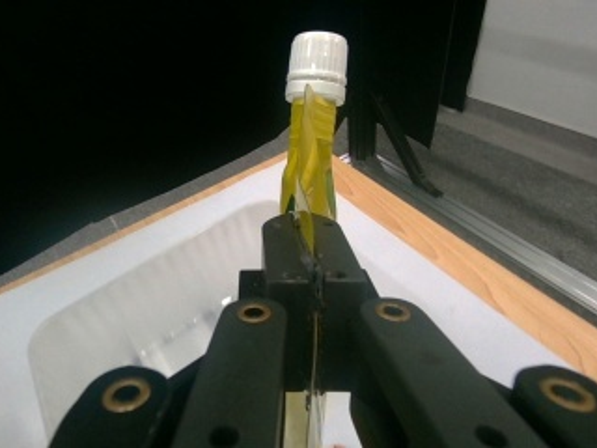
Q1. whats closer to the camera the surface at <13, 60> or the surface at <403, 66>
A1. surface at <13, 60>

Q2. what is distance between the surface at <444, 90> and the surface at <13, 60>
I need it in m.
A2. 1.64

Q3. What's the distance from my viewpoint to the surface at <525, 55> in m?
A3. 1.53

